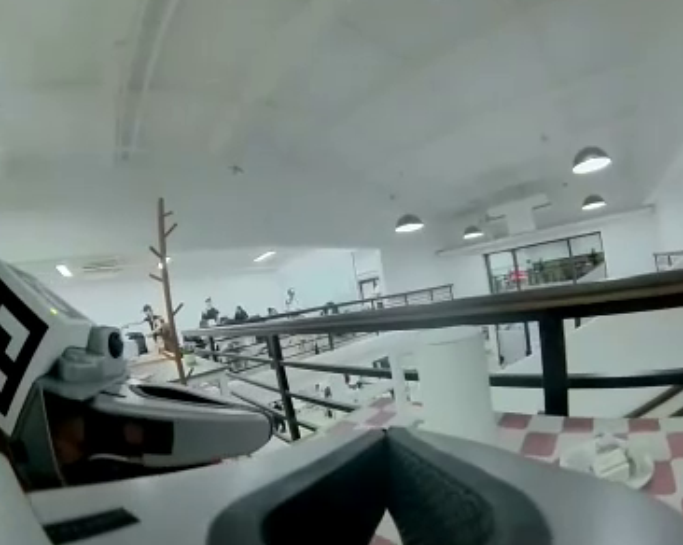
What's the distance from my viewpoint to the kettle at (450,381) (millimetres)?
Close to 457 millimetres.

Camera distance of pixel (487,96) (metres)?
Around 3.082 metres.

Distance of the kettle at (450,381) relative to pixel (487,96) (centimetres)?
Somewhere around 401.8 centimetres.

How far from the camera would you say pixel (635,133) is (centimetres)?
Somewhere near 272.8 centimetres.

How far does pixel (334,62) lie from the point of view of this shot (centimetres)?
Its depth is about 274.5 centimetres.

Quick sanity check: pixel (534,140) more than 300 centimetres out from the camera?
Yes.

